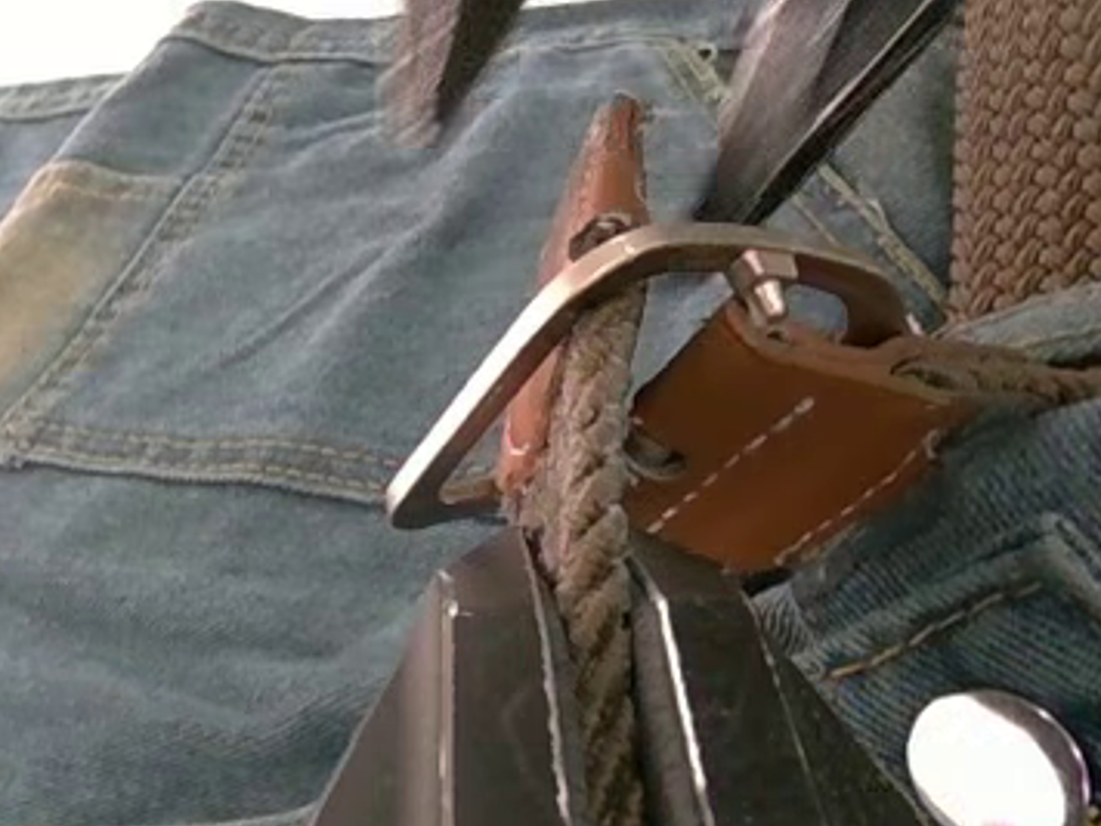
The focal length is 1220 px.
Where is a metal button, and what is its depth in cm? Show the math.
Pixel: (1003, 774)
Endpoints: (910, 773), (1087, 773)
Size in pixels = 1087 - 910 = 177 px
True size ≈ 1.6 cm
Depth = focal length · true size / size in pixels = 1220 · 1.6 / 177 = 11.0 cm
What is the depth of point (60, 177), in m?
0.337
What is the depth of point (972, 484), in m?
0.122
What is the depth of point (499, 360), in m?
0.096
